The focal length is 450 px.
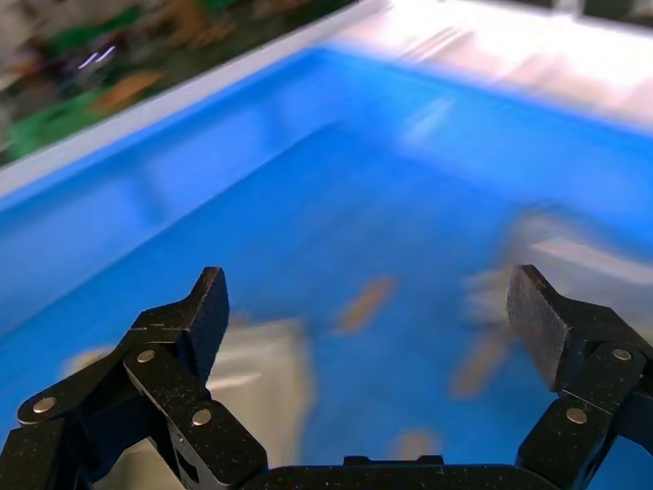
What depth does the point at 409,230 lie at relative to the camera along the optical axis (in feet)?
1.154

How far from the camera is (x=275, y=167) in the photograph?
1.428ft

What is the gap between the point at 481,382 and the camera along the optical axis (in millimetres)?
254

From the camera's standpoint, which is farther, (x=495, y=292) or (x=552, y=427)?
(x=495, y=292)

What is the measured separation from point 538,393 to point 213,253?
0.252 metres

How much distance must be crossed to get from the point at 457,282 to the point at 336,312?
8.7 cm

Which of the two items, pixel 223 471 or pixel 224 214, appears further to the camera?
pixel 224 214

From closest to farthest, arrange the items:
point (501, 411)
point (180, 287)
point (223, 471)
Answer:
1. point (223, 471)
2. point (501, 411)
3. point (180, 287)

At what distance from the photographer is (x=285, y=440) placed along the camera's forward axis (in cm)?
24.4

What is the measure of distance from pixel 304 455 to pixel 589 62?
0.456 meters

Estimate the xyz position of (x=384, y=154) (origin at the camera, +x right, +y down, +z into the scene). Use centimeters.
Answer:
(5.6, -8.7, 43.0)

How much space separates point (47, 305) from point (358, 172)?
279 millimetres

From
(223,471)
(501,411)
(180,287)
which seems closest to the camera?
(223,471)

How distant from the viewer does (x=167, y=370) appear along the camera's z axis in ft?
0.337

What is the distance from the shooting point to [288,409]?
0.257m

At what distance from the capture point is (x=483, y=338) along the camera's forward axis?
0.274 metres

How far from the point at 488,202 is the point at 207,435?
1.073 ft

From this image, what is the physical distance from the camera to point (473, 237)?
1.105ft

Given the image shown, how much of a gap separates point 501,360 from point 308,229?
7.09 inches

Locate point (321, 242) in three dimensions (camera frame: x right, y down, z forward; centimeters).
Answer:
(-0.4, -0.2, 35.6)

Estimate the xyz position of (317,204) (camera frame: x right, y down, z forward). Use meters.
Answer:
(-0.007, -0.035, 0.390)

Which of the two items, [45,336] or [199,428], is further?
[45,336]

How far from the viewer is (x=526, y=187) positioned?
0.358m
